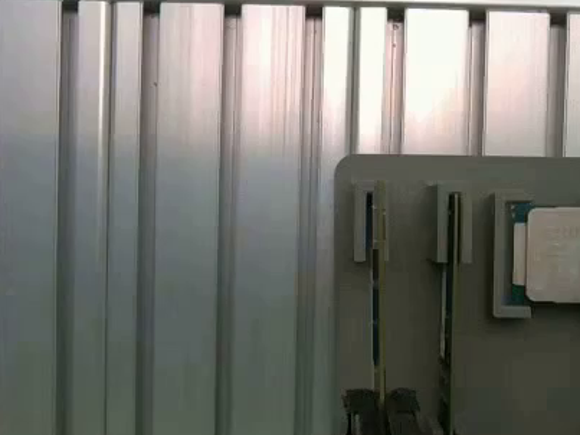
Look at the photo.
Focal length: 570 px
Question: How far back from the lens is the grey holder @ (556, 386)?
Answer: 25.9 centimeters

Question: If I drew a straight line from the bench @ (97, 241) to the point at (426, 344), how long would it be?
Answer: 16.9 centimeters

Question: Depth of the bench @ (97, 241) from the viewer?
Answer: 28.8 centimeters

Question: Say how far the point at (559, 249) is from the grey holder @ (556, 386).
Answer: 6.8 centimeters

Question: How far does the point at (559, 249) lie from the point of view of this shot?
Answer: 24.7 centimeters

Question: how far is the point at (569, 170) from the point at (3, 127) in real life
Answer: 27.7 centimeters

